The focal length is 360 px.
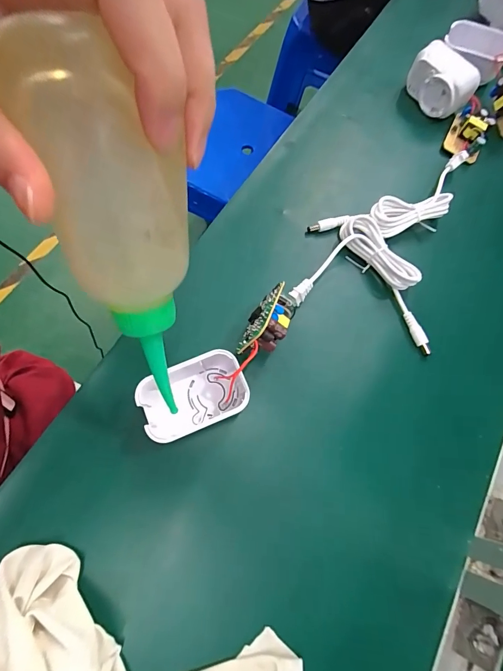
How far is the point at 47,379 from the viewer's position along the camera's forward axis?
1.349ft

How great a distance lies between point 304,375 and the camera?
32.1 centimetres

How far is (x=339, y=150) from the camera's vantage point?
1.228ft

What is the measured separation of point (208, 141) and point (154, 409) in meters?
0.84

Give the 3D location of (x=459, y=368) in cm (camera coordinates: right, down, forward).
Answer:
(17.5, 2.8, 30.6)

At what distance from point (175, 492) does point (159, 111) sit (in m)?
0.30

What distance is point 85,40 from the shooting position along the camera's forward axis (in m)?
0.10

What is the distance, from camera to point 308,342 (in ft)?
1.04

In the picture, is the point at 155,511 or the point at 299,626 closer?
the point at 299,626

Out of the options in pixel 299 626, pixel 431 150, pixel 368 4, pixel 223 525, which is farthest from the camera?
pixel 368 4

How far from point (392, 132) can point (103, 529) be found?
0.48m

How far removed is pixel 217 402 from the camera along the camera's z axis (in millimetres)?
264

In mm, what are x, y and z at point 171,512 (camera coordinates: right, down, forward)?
(-71, 157, 322)

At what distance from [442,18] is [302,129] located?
308 millimetres

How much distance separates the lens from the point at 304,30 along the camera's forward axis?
99.6cm

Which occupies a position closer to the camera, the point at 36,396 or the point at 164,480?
the point at 164,480

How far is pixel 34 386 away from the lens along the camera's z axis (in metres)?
0.40

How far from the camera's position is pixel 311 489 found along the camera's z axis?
315 millimetres

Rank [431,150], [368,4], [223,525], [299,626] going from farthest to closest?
1. [368,4]
2. [431,150]
3. [223,525]
4. [299,626]

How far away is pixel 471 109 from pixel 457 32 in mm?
109

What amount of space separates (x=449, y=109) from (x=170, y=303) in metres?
0.40

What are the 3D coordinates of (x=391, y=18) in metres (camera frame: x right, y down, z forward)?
(0.173, -0.390, 0.448)

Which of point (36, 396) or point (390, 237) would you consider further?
point (36, 396)
